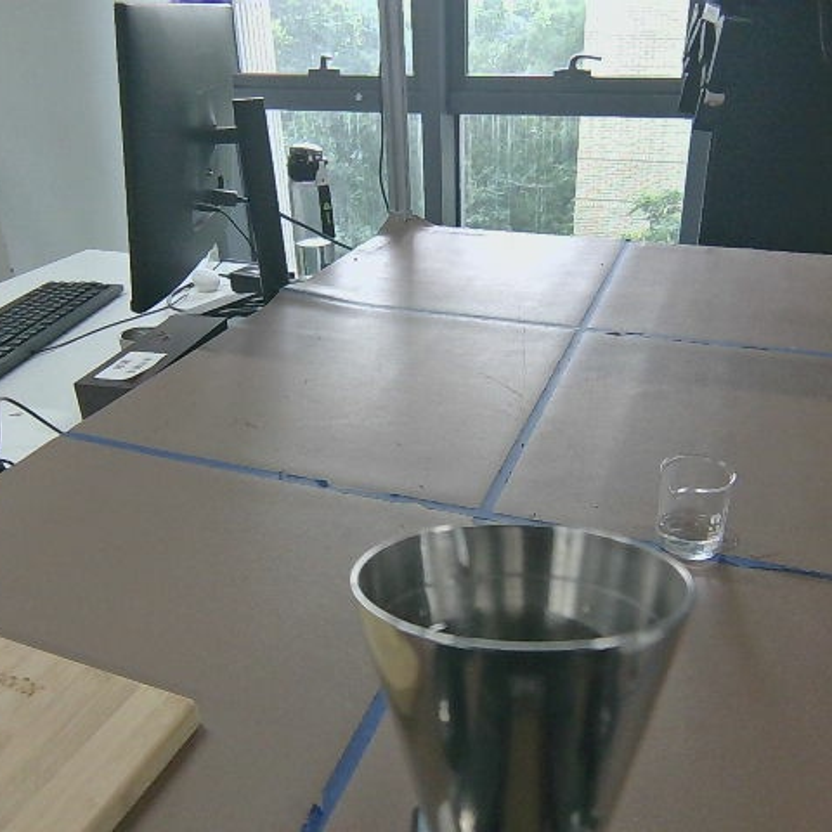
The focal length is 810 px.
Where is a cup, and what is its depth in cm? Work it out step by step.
Position in the image: (694, 494)
Opposite edges: (660, 505), (727, 510)
Size in the image = √((727 - 660)² + (510 - 505)²) = 67 px
Actual size ≈ 4.5 cm
Distance = focal length × actual size / size in the image = 810 × 4.5 / 67 = 54.4 cm
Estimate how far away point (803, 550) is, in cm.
56.8
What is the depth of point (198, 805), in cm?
39.5
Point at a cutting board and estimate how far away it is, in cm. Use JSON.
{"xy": [66, 741], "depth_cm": 40.7}
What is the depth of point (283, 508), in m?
0.62
